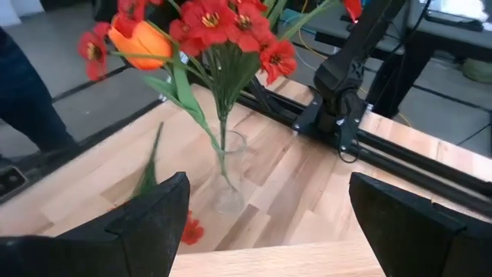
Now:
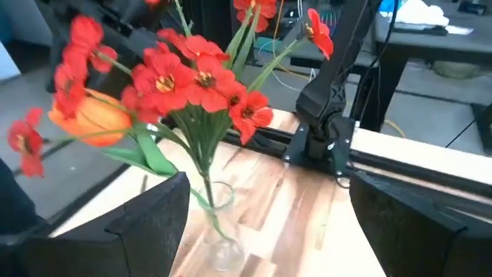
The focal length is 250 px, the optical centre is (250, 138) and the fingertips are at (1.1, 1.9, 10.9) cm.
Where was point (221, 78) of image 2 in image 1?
[258, 24]
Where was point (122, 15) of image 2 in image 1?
out of view
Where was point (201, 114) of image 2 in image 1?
[233, 54]
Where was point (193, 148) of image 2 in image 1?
[218, 92]
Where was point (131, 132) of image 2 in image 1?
[170, 62]
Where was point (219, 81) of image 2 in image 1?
[255, 26]
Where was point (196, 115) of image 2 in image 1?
[228, 56]
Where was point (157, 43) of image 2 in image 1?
out of view
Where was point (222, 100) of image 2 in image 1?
[255, 43]
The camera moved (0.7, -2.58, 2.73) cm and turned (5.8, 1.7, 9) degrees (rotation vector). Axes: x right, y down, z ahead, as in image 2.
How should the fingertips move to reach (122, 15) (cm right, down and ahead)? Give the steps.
Same point in image 1: out of view, so can't triangulate
Depth by eye: about 20.0 cm
Right of the camera: about -10.4 cm
Down from the camera: about -10.0 cm
From the fingertips = (right, down, depth) - fingertips = (-10.4, -10.0, 20.0) - (1.1, 1.9, 10.9) = (-11.5, -11.9, 9.1) cm
Between the fingers? no
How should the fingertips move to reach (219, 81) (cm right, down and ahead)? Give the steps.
Same point in image 1: (255, 26)
Lens distortion: small
With the camera's turn undone = (255, 26) rotated by (-5.8, -1.7, -9) degrees = (233, 56)
Parallax in y = 56 - 81 = -25 px
Pixels from centre = 56 - 138 = -82 px
Depth = (focal length * move down - pixels from centre * move ahead) / parallax = (250 * (-2.58) - (-82) * 2.73) / (-25) = (-645 - (-223.86)) / (-25) = -421.14 / (-25) = 16.8 cm
Right of the camera = (x - centre x) * depth / focal length = (219 - 250) * 16.8 / 250 = -2.1 cm
Down from the camera = (y - centre y) * depth / focal length = (81 - 138) * 16.8 / 250 = -3.8 cm
From the fingertips = (right, down, depth) - fingertips = (-2.1, -3.8, 16.8) - (1.1, 1.9, 10.9) = (-3.2, -5.7, 5.9) cm
Between the fingers? no
